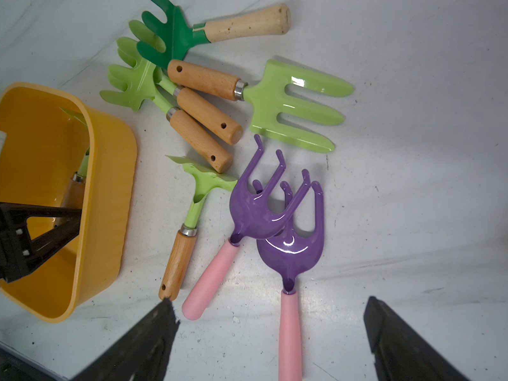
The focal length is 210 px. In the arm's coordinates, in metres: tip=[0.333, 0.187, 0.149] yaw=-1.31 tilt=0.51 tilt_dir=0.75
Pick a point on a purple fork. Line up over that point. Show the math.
Purple fork: pixel (258, 224)
Going straight down, the gripper lands at: (305, 241)
Gap right in the image ≈ -0.047 m
Gap up in the image ≈ 0.016 m
Image right, in the arm's axes = (cos(yaw), sin(yaw)) = (cos(-1.31), sin(-1.31)) = (0.258, -0.966)
Image up, in the arm's axes = (-sin(yaw), cos(yaw)) = (0.966, 0.258)
Move = gap right × image right + gap up × image up = -0.047 × (0.258, -0.966) + 0.016 × (0.966, 0.258) = (0.003, 0.050) m
Goal = tip + move = (0.333, 0.187) + (0.003, 0.050) = (0.336, 0.237) m
Distance to move = √(0.003² + 0.050²) = 0.050 m
Lined up before the move (within 0.02 m)? 0.050 ≥ 0.02, so no
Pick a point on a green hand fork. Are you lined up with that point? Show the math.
Green hand fork: pixel (270, 20)
Going straight down, the gripper lands at: (305, 241)
Gap right in the image ≈ -0.031 m
Gap up in the image ≈ 0.197 m
Image right, in the arm's axes = (cos(yaw), sin(yaw)) = (cos(-1.31), sin(-1.31)) = (0.258, -0.966)
Image up, in the arm's axes = (-sin(yaw), cos(yaw)) = (0.966, 0.258)
Move = gap right × image right + gap up × image up = -0.031 × (0.258, -0.966) + 0.197 × (0.966, 0.258) = (0.182, 0.081) m
Goal = tip + move = (0.333, 0.187) + (0.182, 0.081) = (0.515, 0.268) m
Distance to move = √(0.182² + 0.081²) = 0.199 m
Lined up (within 0.02 m)? 0.199 ≥ 0.02, so no
